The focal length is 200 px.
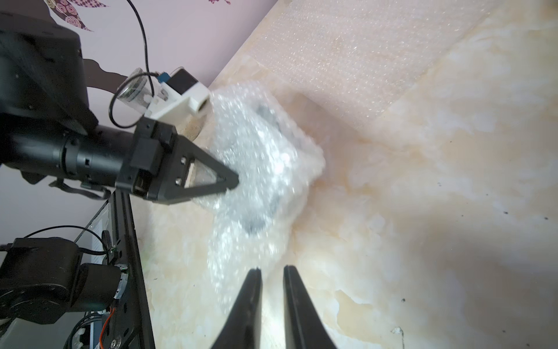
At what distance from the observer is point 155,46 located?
502mm

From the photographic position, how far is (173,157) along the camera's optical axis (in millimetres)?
199

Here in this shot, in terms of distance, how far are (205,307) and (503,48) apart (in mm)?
439

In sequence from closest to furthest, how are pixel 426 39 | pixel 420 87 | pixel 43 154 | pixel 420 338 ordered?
pixel 420 338, pixel 43 154, pixel 420 87, pixel 426 39

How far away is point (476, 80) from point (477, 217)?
142 millimetres

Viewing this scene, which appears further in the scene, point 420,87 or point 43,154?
point 420,87

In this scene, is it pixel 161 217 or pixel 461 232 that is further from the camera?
pixel 161 217

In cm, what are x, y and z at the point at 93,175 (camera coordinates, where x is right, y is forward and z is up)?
(-16.8, 18.3, -0.6)

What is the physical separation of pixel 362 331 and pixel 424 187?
0.436 ft

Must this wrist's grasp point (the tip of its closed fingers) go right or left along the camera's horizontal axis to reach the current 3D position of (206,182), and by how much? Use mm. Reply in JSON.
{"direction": "left", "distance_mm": 73}

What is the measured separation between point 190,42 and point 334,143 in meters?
0.513

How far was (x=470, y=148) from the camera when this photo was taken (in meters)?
0.182

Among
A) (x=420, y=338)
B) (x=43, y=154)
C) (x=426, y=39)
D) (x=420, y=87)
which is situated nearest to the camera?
(x=420, y=338)

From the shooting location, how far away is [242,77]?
0.499 metres

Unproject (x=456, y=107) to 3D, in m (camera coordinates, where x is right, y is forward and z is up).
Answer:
(0.192, 0.204, 0.060)

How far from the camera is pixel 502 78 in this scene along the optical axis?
0.194 metres

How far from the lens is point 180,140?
205 mm

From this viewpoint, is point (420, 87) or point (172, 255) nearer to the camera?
point (420, 87)

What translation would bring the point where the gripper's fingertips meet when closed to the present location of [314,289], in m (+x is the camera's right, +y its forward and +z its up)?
(0.041, 0.101, -0.062)

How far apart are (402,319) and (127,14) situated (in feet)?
2.255

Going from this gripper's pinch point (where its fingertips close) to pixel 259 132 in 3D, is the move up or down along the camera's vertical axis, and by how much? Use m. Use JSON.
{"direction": "up", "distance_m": 0.082}

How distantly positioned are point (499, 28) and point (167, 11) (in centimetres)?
62.4

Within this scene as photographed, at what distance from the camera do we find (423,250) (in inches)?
6.57

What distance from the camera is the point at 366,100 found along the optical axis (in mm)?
265

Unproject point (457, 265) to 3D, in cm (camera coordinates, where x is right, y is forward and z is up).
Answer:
(14.5, 15.2, -7.1)

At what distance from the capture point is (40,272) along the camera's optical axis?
25.4 centimetres

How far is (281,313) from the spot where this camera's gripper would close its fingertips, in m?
0.138
